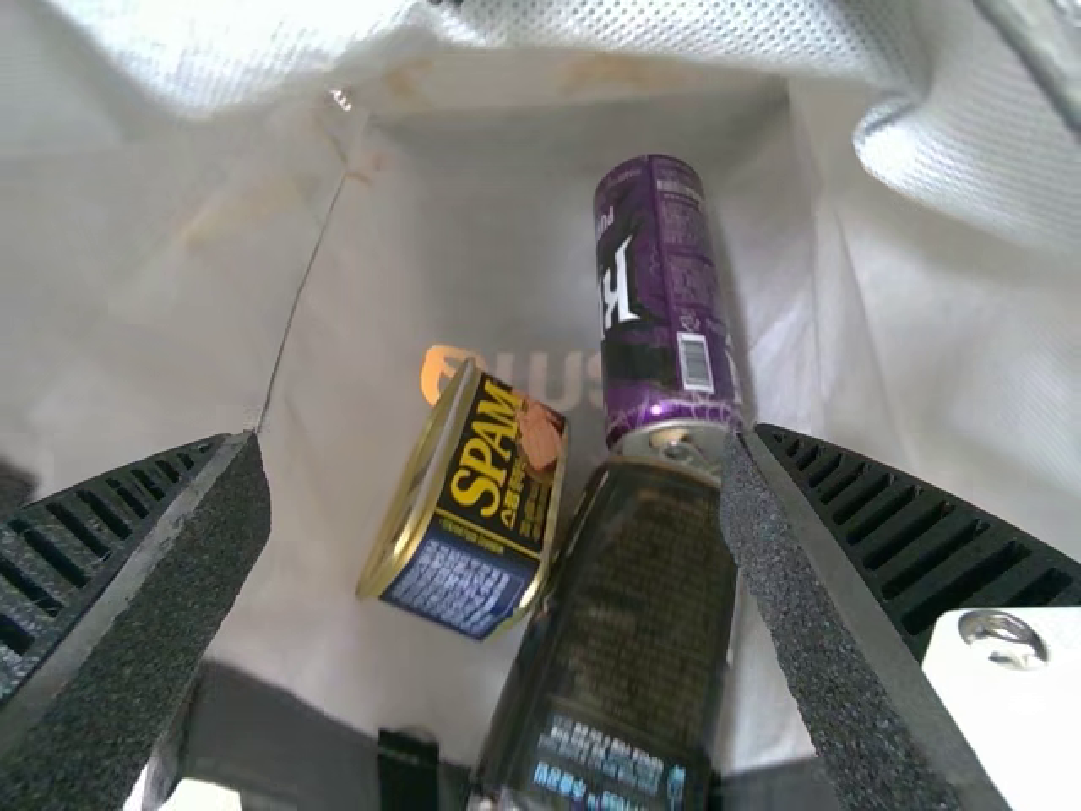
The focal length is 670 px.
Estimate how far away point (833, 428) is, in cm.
29.2
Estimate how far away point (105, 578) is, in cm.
7.4
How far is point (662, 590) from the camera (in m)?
0.206
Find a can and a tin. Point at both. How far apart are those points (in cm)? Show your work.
Can: at (460, 556), depth ≈ 21.4 cm
Tin: at (666, 345), depth ≈ 26.2 cm
Difference across the image ≈ 10.4 cm
Depth difference = 26.2 − 21.4 = 4.8 cm
Distance = √(difference across the image² + depth difference²) = √(10.4² + 4.8²) = 11.5 cm
